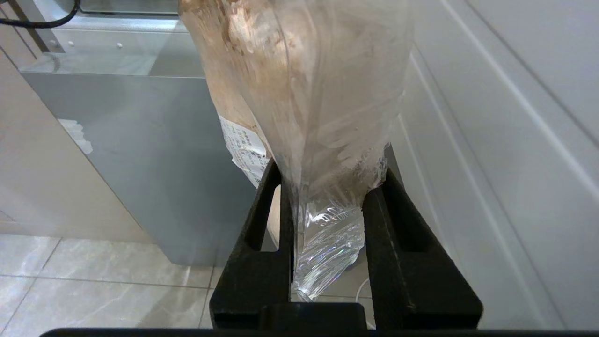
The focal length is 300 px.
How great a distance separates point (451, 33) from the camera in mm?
234

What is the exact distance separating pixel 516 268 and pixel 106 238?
1286 millimetres

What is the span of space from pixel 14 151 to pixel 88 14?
508 mm

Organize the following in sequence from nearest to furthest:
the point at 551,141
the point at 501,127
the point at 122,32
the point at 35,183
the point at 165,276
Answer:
the point at 551,141, the point at 501,127, the point at 122,32, the point at 35,183, the point at 165,276

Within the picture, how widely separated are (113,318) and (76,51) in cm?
84.1

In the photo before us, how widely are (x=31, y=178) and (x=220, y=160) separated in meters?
0.636

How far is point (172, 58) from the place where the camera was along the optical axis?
52.5 centimetres

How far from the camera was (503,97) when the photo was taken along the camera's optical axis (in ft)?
0.583

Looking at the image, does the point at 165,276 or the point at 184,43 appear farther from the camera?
the point at 165,276

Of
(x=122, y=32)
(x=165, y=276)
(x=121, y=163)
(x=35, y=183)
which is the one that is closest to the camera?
(x=122, y=32)

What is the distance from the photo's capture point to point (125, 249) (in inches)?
44.03

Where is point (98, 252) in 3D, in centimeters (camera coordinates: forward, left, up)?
(110.6, 75.0, -30.7)

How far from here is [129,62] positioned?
515 mm

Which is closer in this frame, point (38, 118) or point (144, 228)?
point (38, 118)

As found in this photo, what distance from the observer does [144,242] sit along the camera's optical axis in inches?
44.50

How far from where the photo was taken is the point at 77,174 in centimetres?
83.6

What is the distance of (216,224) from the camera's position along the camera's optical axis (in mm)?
848

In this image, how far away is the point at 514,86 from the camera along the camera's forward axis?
0.553 feet

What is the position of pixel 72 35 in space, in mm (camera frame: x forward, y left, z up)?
(512, 391, 229)

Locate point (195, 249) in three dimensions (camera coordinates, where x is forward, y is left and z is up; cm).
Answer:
(97.8, 34.2, -26.0)

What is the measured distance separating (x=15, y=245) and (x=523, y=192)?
153.4cm

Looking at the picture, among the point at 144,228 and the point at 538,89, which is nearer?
the point at 538,89

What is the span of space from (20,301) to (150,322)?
44.8 centimetres
